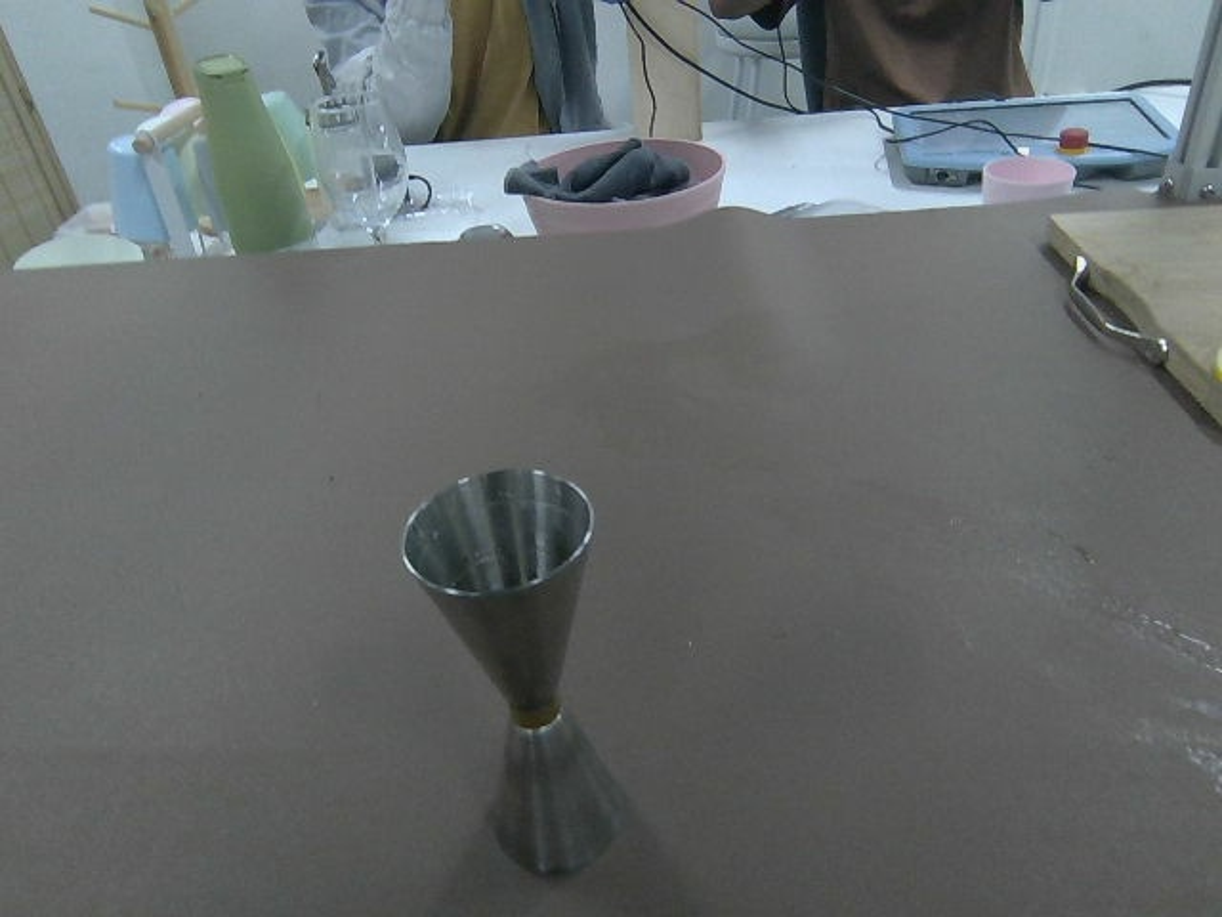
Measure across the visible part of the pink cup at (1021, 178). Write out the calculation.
Real size ≈ 7.9 cm
Edges: (981, 181), (1076, 174)
Apparent size = √((1076 - 981)² + (181 - 174)²) = 95 px
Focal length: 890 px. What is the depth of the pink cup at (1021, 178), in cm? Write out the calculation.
Depth = focal length · real size / apparent size = 890 · 7.9 / 95 = 74.0 cm
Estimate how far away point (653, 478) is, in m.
0.421
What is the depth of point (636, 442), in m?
0.447
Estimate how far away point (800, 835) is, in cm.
26.6
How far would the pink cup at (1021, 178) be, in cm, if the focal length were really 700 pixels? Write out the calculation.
Depth = focal length · real size / apparent size = 700 · 7.9 / 95 = 58.2 cm
